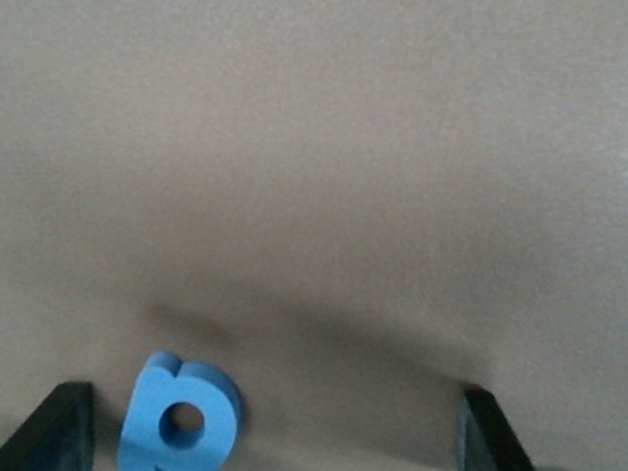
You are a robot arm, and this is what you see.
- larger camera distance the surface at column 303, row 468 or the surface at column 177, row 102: the surface at column 303, row 468
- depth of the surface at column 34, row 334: 5.7 inches
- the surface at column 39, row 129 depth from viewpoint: 5.2 inches
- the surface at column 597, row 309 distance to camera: 5.6 inches
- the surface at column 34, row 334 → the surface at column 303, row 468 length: 2.7 inches
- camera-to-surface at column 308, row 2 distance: 4.9 inches
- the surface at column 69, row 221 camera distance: 5.4 inches
